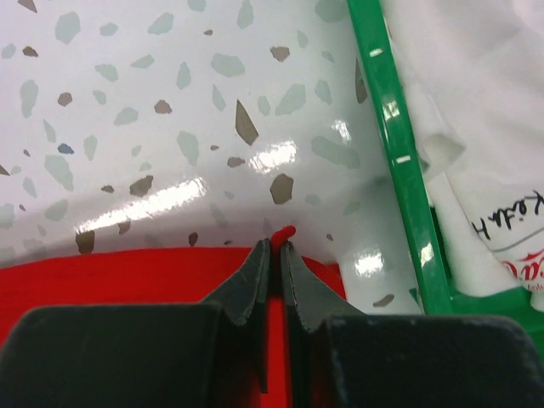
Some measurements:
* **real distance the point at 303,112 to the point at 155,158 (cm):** 9.7
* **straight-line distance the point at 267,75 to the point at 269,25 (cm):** 2.8
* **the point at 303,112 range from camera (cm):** 19.7
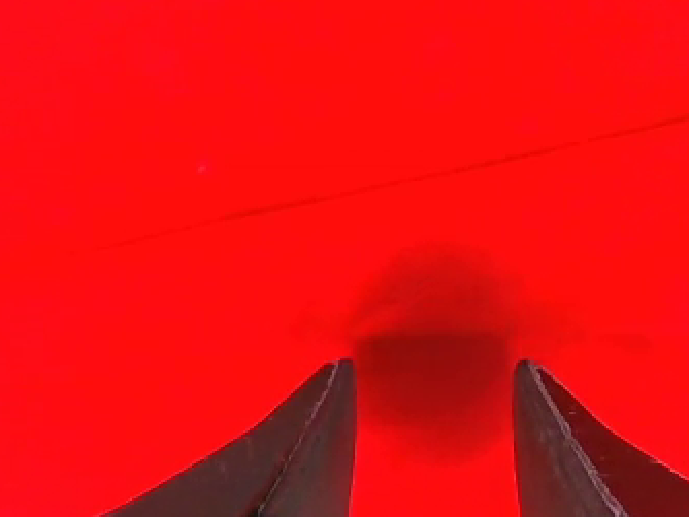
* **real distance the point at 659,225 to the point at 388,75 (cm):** 5.7
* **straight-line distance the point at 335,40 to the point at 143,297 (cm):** 6.0
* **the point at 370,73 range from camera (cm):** 14.2
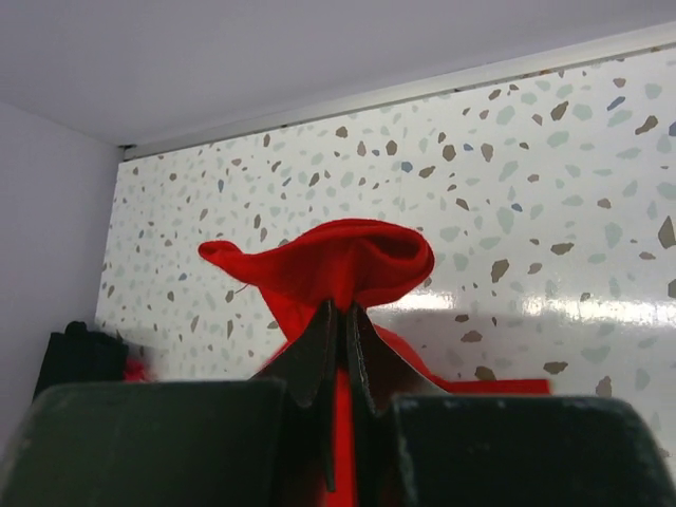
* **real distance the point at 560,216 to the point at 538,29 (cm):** 18.1
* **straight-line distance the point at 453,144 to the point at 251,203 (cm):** 29.1
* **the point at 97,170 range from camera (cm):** 79.3
